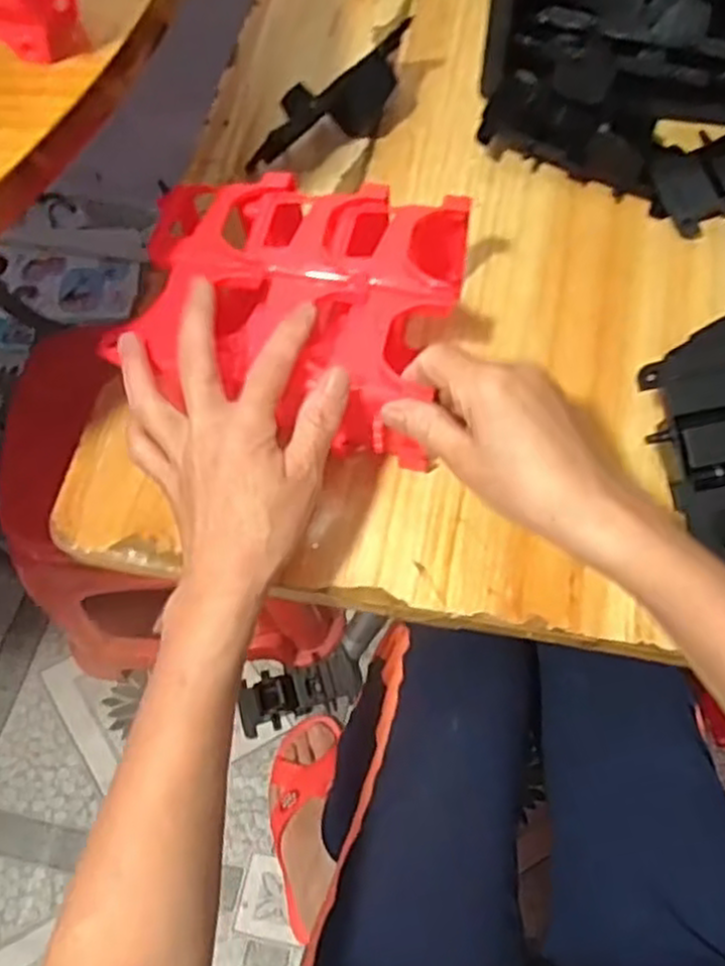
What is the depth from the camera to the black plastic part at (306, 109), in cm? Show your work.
Edge pixels: (246, 173), (410, 18)
True span parallel to the image plane ≈ 16.2 cm
Span in the image = √((410 − 246)² + (173 − 18)²) = 226 px
Focal length ≈ 760 px
Distance from the camera = focal length × true span ÷ span in the image = 760 × 16.2 ÷ 226 = 54.5 cm
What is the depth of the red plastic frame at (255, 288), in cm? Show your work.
Edge pixels: (149, 244), (458, 300)
True span parallel to the image plane ≈ 18.8 cm
Span in the image = √((458 − 149)² + (300 − 244)²) = 314 px
Distance from the camera = focal length × true span ÷ span in the image = 760 × 18.8 ÷ 314 = 45.5 cm
